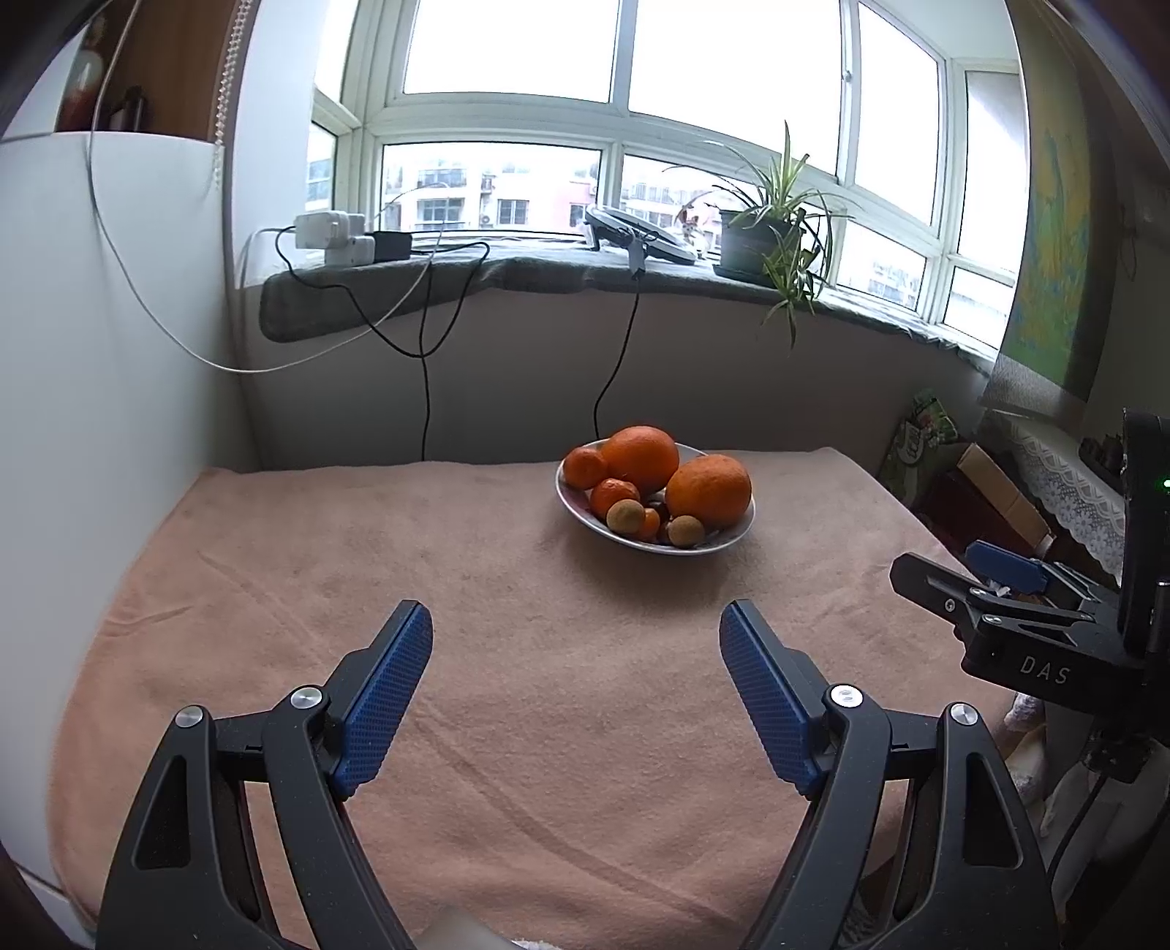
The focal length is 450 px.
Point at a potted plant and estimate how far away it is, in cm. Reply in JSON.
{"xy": [777, 242], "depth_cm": 51.2}
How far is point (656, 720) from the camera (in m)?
0.231
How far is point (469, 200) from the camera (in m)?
1.077
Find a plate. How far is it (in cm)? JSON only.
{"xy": [575, 499], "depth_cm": 37.6}
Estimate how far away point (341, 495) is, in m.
0.383
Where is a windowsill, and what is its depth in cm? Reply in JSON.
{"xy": [526, 265], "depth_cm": 49.0}
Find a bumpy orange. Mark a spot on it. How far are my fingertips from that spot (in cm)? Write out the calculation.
Where the fingertips would meet: pixel (576, 603), depth ≈ 13.1 cm
Bumpy orange: pixel (713, 486), depth ≈ 33.7 cm
Ahead = object depth - fingertip depth = 33.7 - 13.1 = 20.6 cm
Right of the fingertips ≈ 10.6 cm
Down from the fingertips ≈ -3.5 cm
Distance = sqrt(ahead^2 + right^2 + down^2) = sqrt(20.6^2 + 10.6^2 + (-3.5)^2) = 23.4 cm
